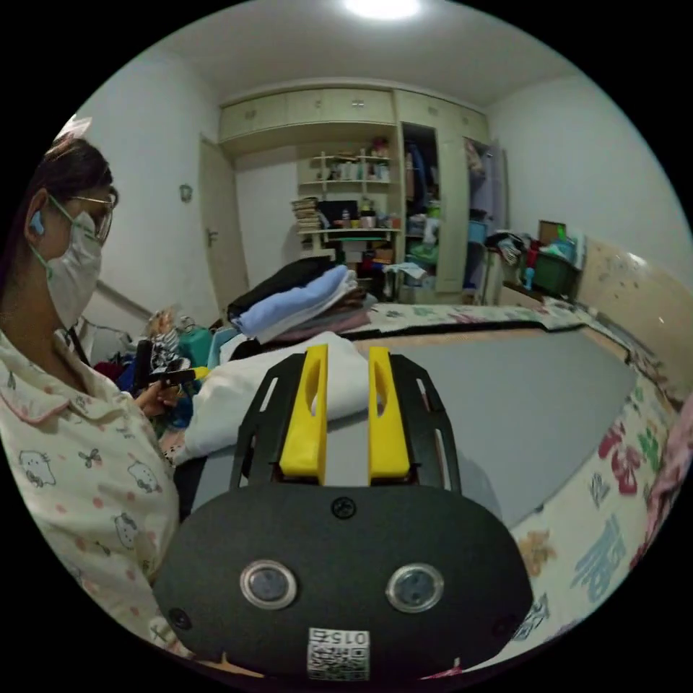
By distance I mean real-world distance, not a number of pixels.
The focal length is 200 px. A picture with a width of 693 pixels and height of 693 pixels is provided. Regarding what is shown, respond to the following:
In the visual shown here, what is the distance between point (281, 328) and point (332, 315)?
0.795 feet

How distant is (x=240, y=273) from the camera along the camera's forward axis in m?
3.761

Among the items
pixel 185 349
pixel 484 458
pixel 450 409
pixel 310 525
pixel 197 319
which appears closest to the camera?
pixel 310 525

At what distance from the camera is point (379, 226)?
325.4 centimetres

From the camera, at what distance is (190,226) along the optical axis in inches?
81.98

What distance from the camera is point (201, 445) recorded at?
0.376 m

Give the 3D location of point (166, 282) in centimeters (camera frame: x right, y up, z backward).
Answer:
(-206.4, 81.3, -177.7)

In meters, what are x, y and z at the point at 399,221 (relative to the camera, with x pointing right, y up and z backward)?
(0.998, 2.260, -3.060)

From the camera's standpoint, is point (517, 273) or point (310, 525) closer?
point (310, 525)

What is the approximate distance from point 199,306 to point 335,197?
323.8 centimetres

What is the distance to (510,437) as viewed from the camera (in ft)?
1.203

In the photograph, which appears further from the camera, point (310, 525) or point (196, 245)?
point (196, 245)

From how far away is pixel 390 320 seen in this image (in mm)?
1046

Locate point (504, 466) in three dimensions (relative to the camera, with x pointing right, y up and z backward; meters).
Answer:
(0.345, -0.242, -0.308)

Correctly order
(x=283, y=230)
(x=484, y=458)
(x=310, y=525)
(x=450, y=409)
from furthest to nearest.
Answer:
(x=283, y=230), (x=450, y=409), (x=484, y=458), (x=310, y=525)

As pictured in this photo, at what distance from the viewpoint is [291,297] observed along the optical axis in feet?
2.486

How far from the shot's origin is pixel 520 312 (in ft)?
4.196

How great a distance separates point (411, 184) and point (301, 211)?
1.988 meters

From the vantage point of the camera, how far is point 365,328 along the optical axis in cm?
97.7

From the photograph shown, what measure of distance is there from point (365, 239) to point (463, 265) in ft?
6.484

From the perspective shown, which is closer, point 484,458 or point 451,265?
point 484,458

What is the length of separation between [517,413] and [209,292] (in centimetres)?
365.4

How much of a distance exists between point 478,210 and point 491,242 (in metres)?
1.220
